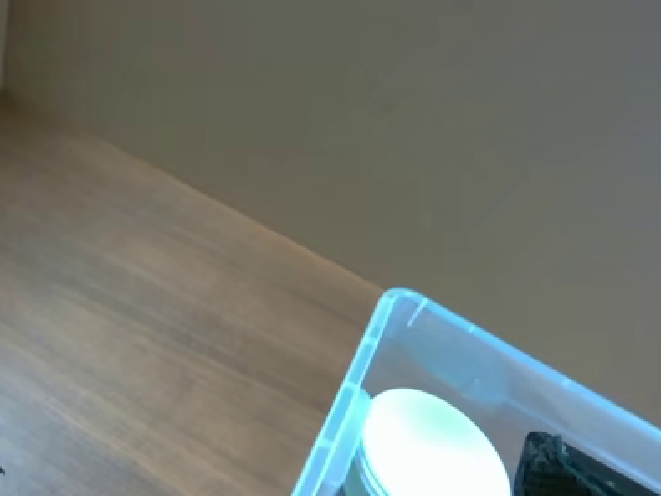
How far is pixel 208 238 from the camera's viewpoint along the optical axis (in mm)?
625

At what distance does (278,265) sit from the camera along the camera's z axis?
638mm

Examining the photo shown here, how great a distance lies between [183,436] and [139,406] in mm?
42

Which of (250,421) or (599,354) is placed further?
(599,354)

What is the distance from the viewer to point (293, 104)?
61.9 centimetres

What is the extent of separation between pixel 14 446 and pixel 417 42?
1.650 ft

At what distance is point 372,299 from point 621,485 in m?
0.59

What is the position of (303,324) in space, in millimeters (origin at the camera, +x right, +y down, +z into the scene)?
(-30, 81, 574)

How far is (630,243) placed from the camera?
591 mm

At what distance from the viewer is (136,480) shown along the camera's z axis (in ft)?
1.19

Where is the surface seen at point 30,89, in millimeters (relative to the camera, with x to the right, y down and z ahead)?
(-409, -217, 701)

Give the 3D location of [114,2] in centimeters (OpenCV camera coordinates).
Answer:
(-25.5, -28.9, 61.9)

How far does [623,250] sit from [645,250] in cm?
1.9

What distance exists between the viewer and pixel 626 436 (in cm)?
43.5

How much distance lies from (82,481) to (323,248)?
40.9 centimetres

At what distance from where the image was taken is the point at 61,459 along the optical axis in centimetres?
34.9

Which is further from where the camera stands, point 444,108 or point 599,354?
point 599,354

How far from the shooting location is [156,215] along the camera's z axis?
0.62 metres

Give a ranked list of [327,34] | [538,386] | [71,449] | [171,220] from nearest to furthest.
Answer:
[71,449], [538,386], [327,34], [171,220]

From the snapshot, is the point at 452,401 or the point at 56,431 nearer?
the point at 56,431

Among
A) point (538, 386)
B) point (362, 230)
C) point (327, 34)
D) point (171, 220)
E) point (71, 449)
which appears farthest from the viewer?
point (362, 230)

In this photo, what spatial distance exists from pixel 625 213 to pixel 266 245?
0.38 m

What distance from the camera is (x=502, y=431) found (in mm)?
462
